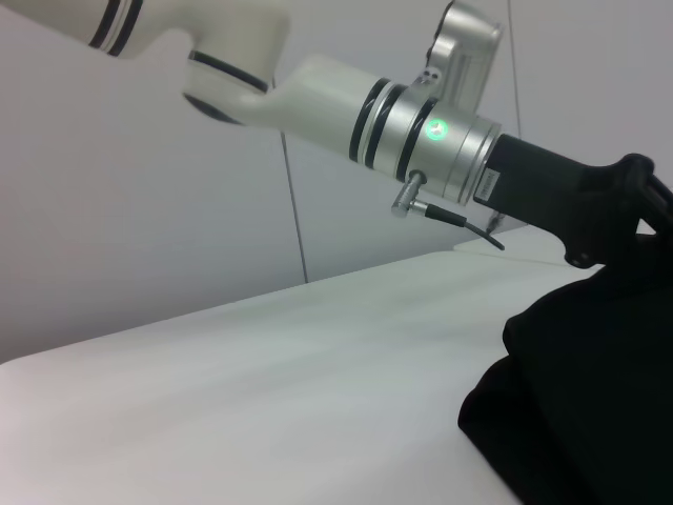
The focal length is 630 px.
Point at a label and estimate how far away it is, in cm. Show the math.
Pixel: (489, 179)
Opposite edges: (481, 199), (493, 171)
Apparent size = sqrt((493 - 481)**2 + (199 - 171)**2) = 30 px
True size ~ 2.1 cm
Depth = focal length * true size / apparent size = 630 * 2.1 / 30 = 44.1 cm
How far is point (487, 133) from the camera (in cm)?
43.6
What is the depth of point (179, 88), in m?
0.815
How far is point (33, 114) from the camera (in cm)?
75.0
